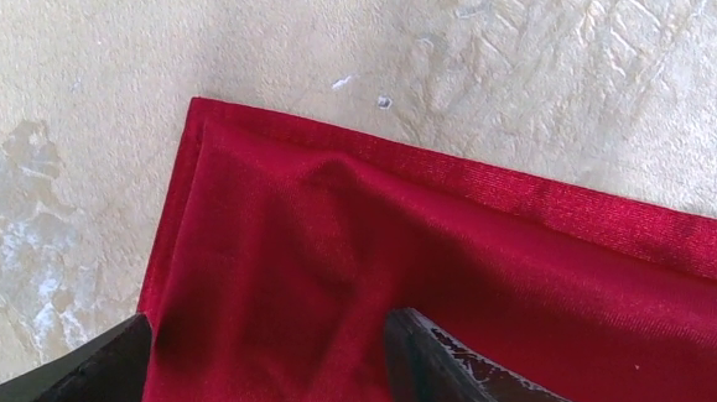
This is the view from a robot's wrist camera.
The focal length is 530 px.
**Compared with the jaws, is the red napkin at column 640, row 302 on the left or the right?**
Right.

